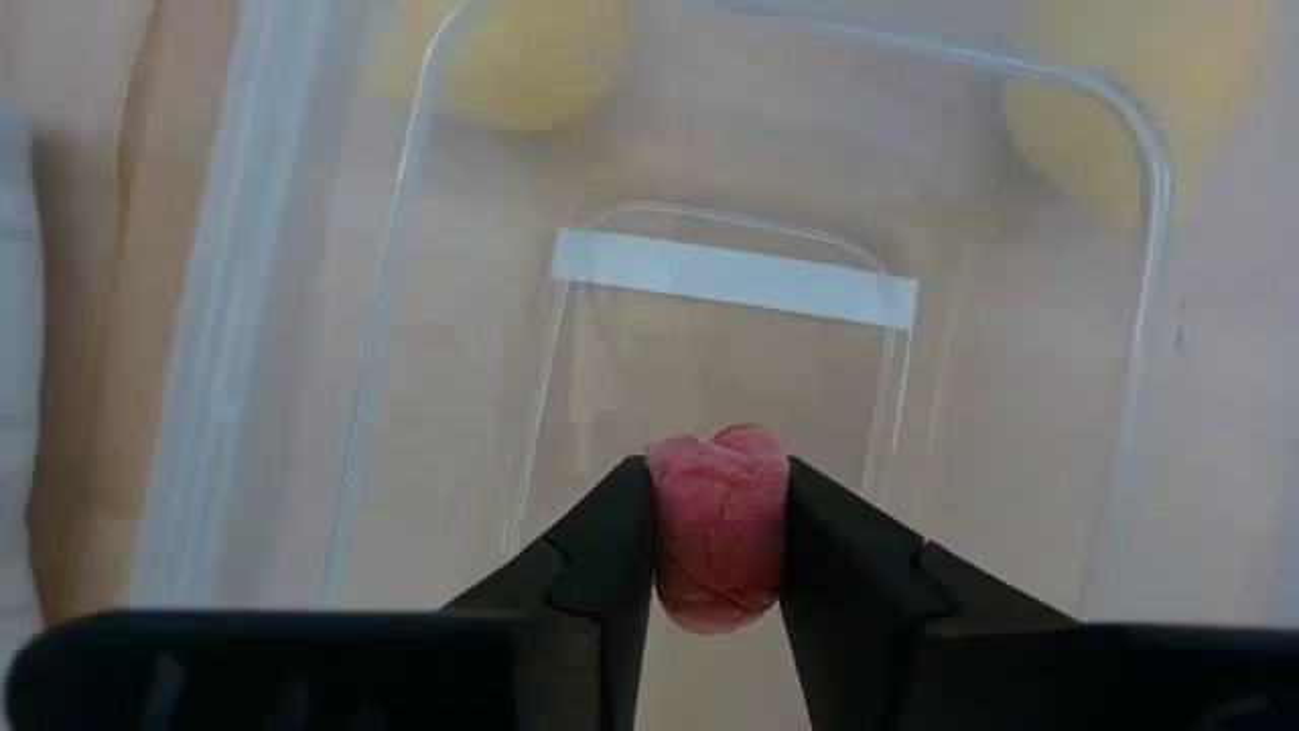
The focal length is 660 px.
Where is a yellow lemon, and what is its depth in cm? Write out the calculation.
Pixel: (538, 59)
Edges: (374, 64), (622, 64)
Apparent span = 622 - 374 = 248 px
True span ≈ 5.6 cm
Distance from the camera = focal length * true span / apparent span = 660 * 5.6 / 248 = 14.9 cm
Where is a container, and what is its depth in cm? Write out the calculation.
Pixel: (778, 250)
Edges: (186, 301), (1156, 309)
Apparent span = sqrt((1156 - 186)^2 + (309 - 301)^2) = 970 px
True span ≈ 22.0 cm
Distance from the camera = focal length * true span / apparent span = 660 * 22.0 / 970 = 15.0 cm
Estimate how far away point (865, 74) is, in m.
0.149
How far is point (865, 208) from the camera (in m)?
0.148
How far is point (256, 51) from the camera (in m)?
0.148
